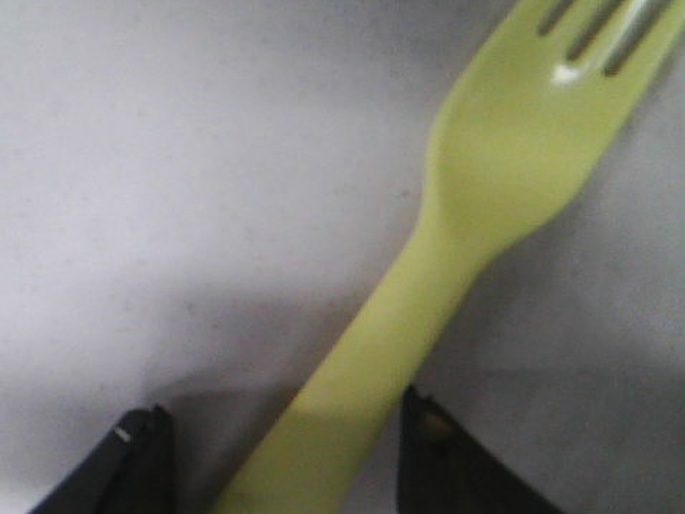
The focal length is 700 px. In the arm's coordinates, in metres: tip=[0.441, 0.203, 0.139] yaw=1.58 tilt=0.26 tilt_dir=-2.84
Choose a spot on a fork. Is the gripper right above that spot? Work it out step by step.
Fork: at (548, 92)
Spot straight below the gripper: (288, 461)
Gap right in the picture ≈ 0.041 m
Gap up in the picture ≈ 0.058 m
Picture right, in the arm's axes = (cos(yaw), sin(yaw)) = (cos(1.58), sin(1.58)) = (-0.009, 1.000)
Picture up, in the arm's axes = (-sin(yaw), cos(yaw)) = (-1.000, -0.009)
Move = gap right * picture right + gap up * picture up = 0.041 * (-0.009, 1.000) + 0.058 * (-1.000, -0.009) = (-0.058, 0.040) m
Goal = tip + move = (0.441, 0.203) + (-0.058, 0.040) = (0.383, 0.243) m
Distance to move = sqrt((-0.058)^2 + 0.040^2) = 0.070 m
Lined up (within 0.02 m)? 0.070 >= 0.02, so no
